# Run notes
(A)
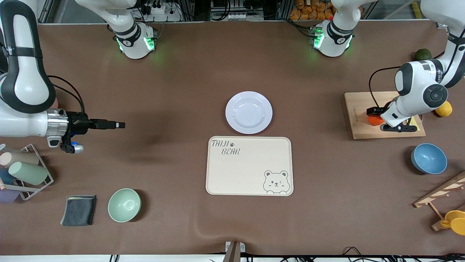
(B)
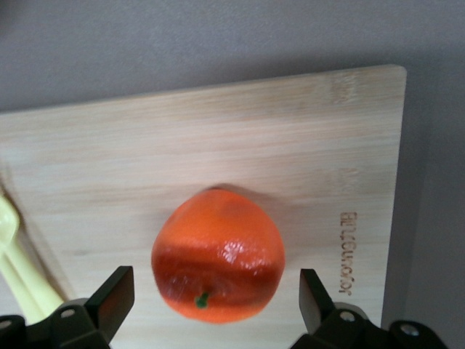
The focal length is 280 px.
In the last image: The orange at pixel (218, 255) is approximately 7.0 centimeters in width.
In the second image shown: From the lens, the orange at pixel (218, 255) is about 13.7 centimeters away.
